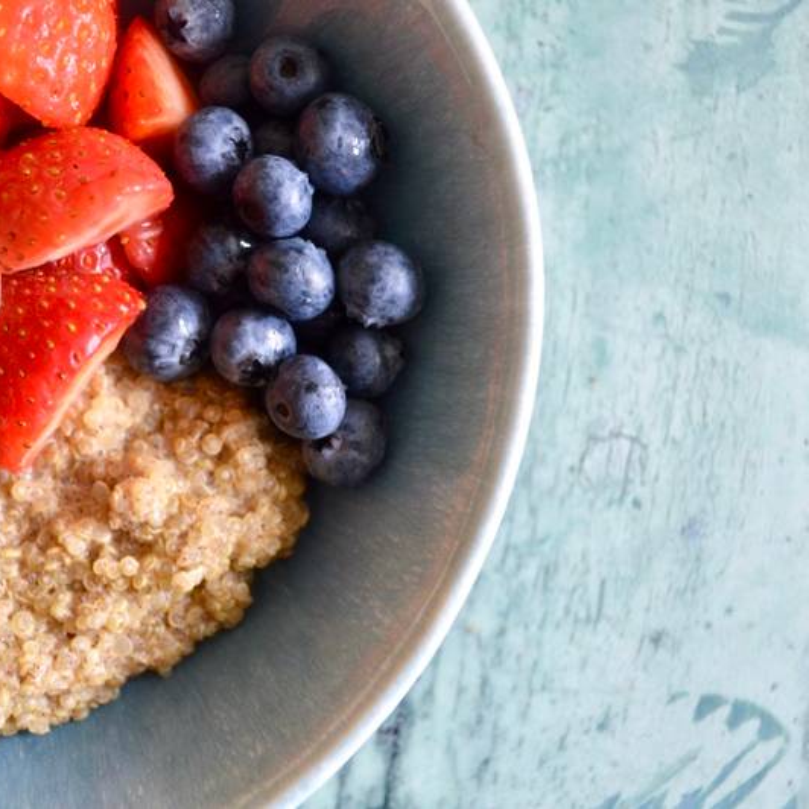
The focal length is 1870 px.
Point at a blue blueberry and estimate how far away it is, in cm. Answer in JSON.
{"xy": [341, 143], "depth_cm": 28.2}
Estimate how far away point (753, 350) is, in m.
0.330
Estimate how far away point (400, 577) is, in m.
0.286
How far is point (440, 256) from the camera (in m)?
0.289
